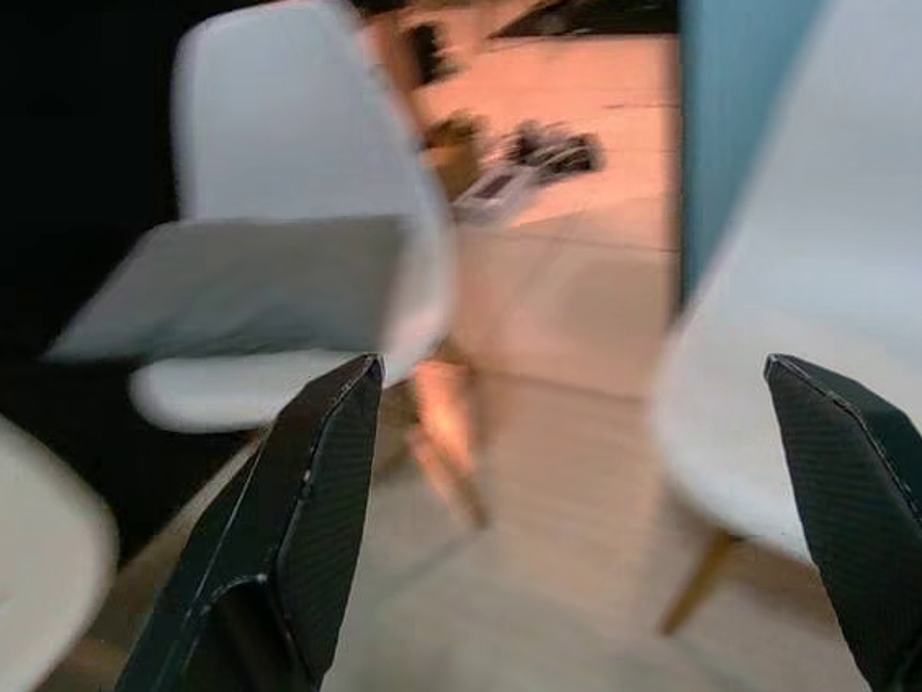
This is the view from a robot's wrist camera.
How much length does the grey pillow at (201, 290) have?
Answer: close to 0.382 m
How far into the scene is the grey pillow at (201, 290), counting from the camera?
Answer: Approximately 0.859 m.
